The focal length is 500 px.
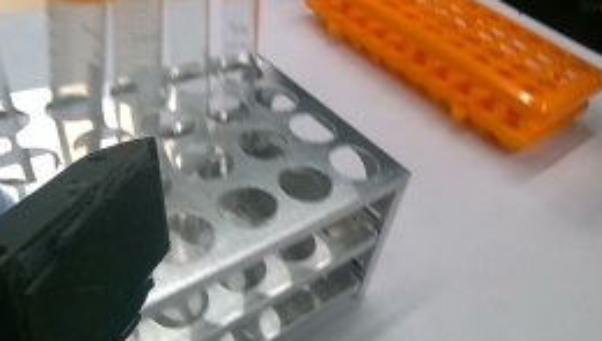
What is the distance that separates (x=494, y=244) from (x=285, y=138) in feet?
0.498

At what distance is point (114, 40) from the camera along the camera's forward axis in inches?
6.85

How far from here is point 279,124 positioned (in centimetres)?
19.5

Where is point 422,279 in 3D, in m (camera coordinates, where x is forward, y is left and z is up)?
(0.247, -0.061, -0.054)

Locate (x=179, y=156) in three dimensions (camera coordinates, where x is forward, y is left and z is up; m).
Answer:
(0.172, 0.040, 0.005)

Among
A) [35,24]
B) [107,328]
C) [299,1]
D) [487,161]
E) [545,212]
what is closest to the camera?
[107,328]

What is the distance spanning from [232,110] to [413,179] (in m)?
0.147

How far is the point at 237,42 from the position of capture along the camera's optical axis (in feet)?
0.708

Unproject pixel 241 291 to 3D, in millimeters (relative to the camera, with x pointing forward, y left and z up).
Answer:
(167, 18, -39)

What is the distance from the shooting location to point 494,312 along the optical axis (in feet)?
0.781

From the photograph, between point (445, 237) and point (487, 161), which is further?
point (487, 161)

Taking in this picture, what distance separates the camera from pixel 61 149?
16.5cm

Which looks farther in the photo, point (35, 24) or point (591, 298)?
point (35, 24)

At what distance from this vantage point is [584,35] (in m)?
1.038

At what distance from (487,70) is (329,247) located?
20.5 centimetres

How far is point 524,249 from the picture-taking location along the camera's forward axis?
275 mm

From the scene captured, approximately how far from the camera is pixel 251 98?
0.206 meters

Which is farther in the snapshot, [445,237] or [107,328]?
[445,237]

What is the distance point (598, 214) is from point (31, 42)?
0.388 m

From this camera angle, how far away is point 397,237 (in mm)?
266

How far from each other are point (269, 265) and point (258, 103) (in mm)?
68

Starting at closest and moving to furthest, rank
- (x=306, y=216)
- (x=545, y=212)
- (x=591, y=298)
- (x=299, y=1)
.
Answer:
(x=306, y=216)
(x=591, y=298)
(x=545, y=212)
(x=299, y=1)

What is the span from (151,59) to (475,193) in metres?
0.211
